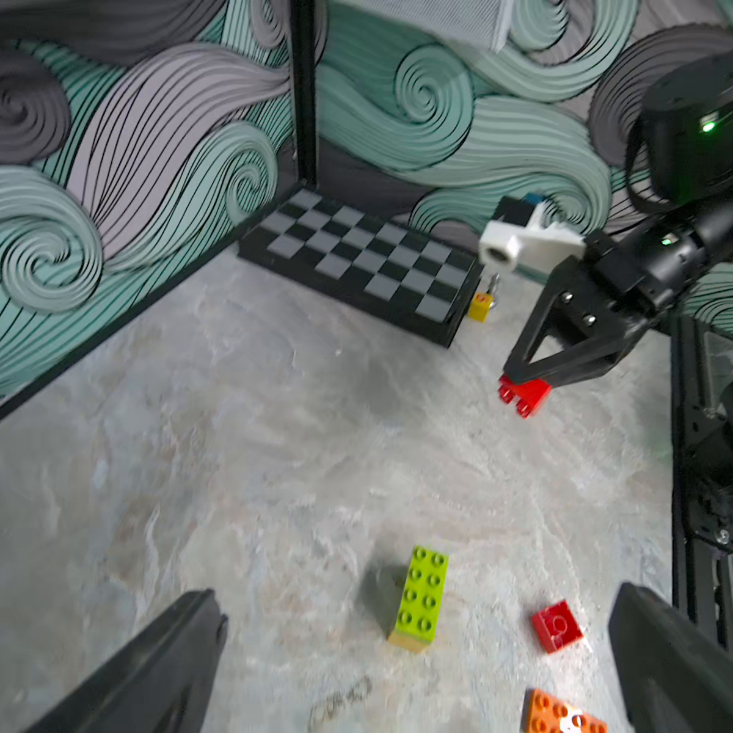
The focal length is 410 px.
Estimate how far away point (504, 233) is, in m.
0.342
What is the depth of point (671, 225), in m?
0.289
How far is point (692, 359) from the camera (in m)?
0.659
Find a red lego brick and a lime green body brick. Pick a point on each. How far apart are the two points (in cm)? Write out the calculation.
Red lego brick: at (533, 390), depth ~ 29.6 cm
Lime green body brick: at (419, 609), depth ~ 33.5 cm
Gap across the image ~ 18.7 cm
Depth gap = 33.5 - 29.6 = 3.9 cm
Distance = sqrt(gap across the image**2 + depth gap**2) = sqrt(18.7**2 + 3.9**2) = 19.1 cm
